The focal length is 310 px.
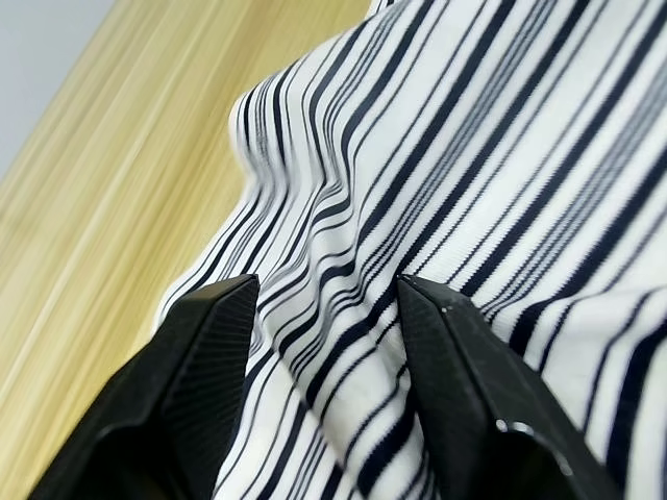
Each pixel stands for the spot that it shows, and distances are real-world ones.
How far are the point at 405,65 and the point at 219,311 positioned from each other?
10.1 centimetres

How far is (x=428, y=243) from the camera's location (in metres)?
0.099

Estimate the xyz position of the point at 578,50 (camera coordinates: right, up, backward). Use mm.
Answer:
(65, 58, -84)

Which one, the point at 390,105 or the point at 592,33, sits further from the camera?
the point at 390,105

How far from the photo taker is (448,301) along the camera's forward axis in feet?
0.227

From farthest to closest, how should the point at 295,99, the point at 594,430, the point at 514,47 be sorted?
the point at 295,99 → the point at 514,47 → the point at 594,430

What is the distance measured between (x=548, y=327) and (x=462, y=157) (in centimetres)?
5.4

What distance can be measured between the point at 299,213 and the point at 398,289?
0.062 metres

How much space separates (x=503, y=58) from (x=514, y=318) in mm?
75

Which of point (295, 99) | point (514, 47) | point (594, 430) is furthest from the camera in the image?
point (295, 99)

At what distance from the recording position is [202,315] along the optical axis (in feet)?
0.221

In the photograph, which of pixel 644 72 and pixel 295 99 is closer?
pixel 644 72

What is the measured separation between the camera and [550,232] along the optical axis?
0.270ft

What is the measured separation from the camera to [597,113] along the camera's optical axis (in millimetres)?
80

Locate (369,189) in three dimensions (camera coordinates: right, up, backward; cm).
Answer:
(1.2, 2.8, -11.1)

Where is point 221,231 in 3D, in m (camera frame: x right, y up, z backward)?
(-0.060, 0.019, -0.165)

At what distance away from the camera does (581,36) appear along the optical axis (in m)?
0.083

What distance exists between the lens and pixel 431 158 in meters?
0.101

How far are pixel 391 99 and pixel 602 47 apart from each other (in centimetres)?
5.8

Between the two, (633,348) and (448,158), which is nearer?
(633,348)

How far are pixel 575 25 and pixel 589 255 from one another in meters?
0.063

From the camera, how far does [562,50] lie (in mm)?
86

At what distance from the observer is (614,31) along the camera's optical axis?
3.12 inches
